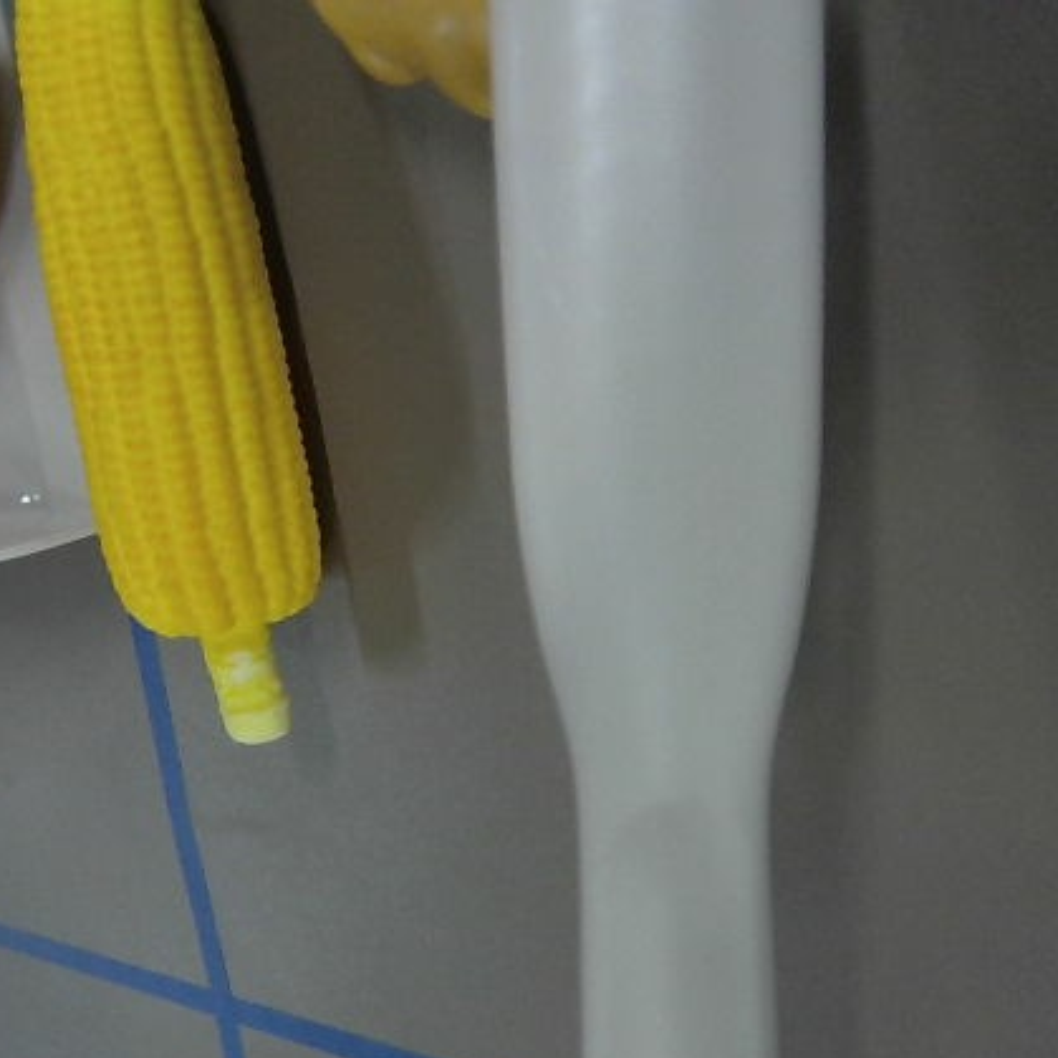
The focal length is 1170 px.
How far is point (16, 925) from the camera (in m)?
0.437
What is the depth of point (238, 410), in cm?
25.7
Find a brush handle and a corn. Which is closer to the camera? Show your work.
Brush handle: at (662, 119), depth ≈ 11.6 cm
Corn: at (147, 215), depth ≈ 24.4 cm
Comparison: 11.6 < 24.4
Closer to the camera: brush handle
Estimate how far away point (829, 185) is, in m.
0.210
